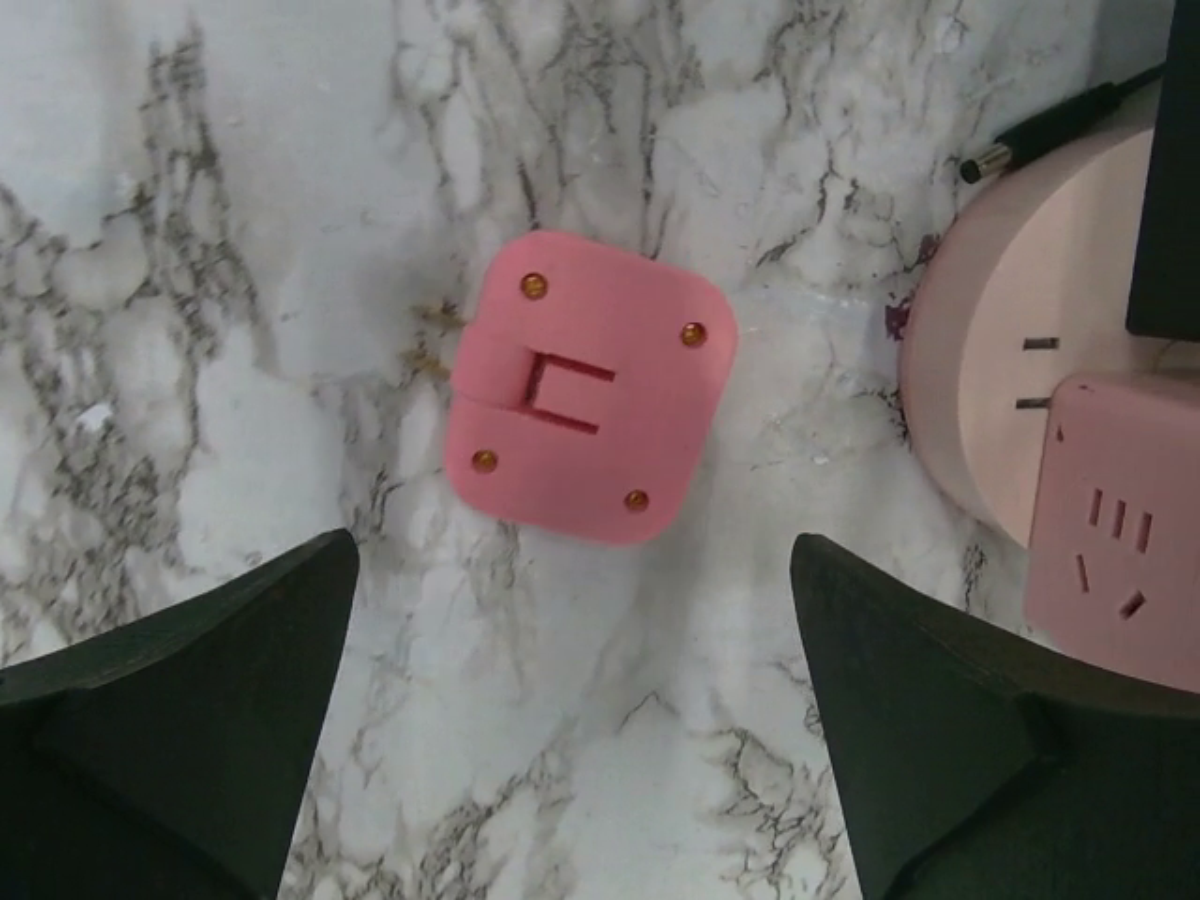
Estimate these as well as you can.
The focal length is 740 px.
1. Looking from the camera, where would a wedge on the pink socket cube at (x=1125, y=505) stop it from drifting sideways into the pink square block at (x=585, y=387), left or right?
Left.
2. Panning which way, left or right, would be a mistake if you want the pink socket cube at (x=1125, y=505) centred in the shot?
Left.
